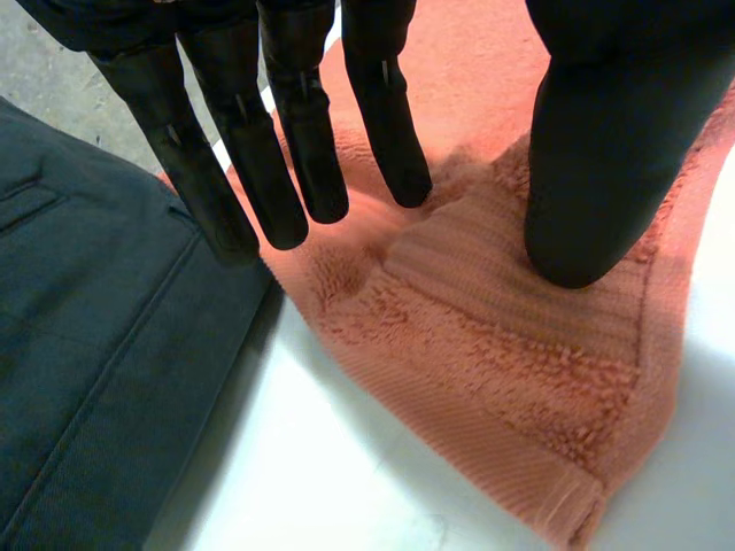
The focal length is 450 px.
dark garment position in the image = (93, 367)
